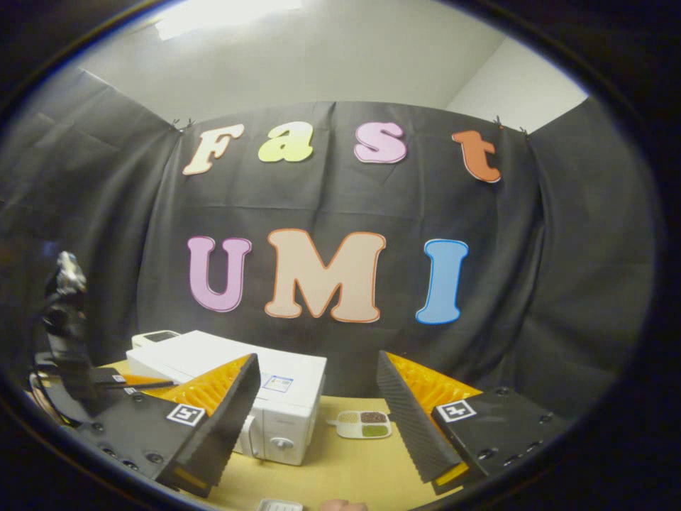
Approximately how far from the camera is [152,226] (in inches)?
29.52

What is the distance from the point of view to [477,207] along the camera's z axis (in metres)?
0.694

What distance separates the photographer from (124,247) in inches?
25.00

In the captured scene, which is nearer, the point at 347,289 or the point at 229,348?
the point at 229,348

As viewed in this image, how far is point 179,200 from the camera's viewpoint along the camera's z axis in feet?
2.519

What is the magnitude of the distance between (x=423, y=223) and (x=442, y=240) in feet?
0.290

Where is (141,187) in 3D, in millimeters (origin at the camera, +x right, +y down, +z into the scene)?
(-887, -364, 689)

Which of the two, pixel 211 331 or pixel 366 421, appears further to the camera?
pixel 211 331

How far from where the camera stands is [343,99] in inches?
53.55

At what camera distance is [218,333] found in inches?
26.84

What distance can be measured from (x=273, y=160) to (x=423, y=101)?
5.779 feet

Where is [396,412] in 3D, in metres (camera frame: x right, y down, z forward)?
(0.034, 0.097, 0.094)

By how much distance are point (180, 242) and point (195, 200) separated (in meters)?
0.203

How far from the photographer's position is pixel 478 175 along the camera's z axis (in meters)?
0.703

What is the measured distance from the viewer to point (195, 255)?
0.724 meters

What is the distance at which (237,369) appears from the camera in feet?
0.370

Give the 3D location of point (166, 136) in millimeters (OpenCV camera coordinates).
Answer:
(-897, -736, 777)

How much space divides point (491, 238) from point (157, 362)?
102.9 centimetres

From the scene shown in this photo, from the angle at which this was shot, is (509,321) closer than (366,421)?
No

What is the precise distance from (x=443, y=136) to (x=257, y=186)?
0.771m

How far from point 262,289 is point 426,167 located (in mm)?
743
